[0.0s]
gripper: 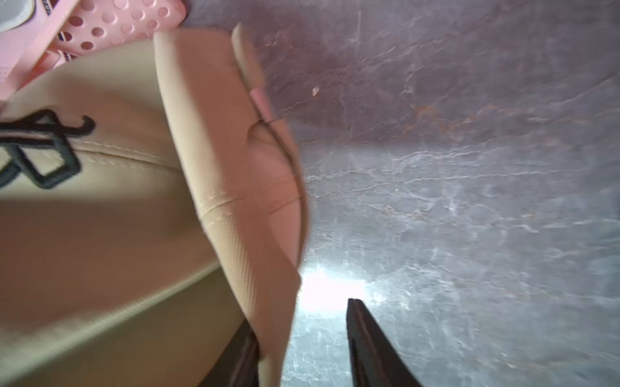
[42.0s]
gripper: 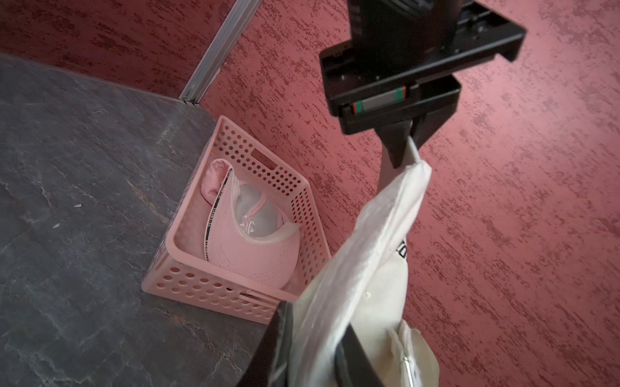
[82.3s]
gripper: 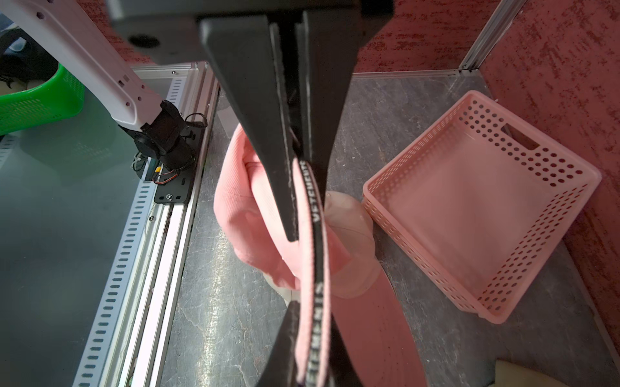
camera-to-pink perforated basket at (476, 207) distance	0.43m
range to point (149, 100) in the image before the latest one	0.44m
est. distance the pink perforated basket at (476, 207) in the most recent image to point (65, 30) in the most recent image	0.66m
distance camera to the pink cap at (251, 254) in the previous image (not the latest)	0.33m
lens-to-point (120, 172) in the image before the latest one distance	0.29m
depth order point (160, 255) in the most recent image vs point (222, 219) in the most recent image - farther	point (160, 255) in the most recent image
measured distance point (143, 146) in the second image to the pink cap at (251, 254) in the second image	0.24m
